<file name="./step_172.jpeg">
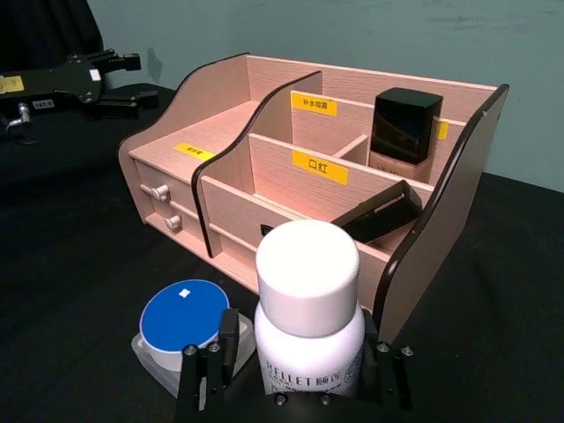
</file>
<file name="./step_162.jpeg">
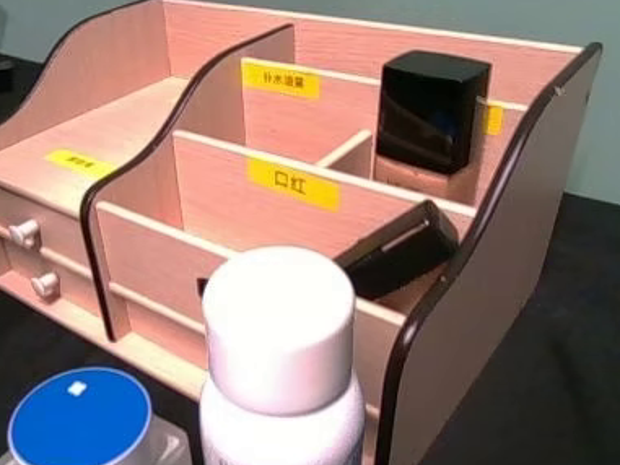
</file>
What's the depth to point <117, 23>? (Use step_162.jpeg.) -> I'd estimate 16.2 inches.
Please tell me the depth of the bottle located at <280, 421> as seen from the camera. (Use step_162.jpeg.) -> It's 5.7 inches away.
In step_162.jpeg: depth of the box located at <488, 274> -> It's 10.7 inches away.
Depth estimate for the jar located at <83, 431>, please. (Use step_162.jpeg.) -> 8.6 inches.
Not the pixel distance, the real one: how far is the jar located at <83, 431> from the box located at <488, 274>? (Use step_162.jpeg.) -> Just about 6.7 inches.
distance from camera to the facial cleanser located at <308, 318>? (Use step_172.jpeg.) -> Close to 4.3 inches.
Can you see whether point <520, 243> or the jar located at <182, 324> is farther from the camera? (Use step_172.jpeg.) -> Looks like point <520, 243>.
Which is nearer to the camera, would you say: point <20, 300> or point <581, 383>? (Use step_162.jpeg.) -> point <581, 383>
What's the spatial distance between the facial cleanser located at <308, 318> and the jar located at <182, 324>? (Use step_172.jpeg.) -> About 4.6 inches.
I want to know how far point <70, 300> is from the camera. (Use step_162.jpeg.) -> About 14.1 inches.
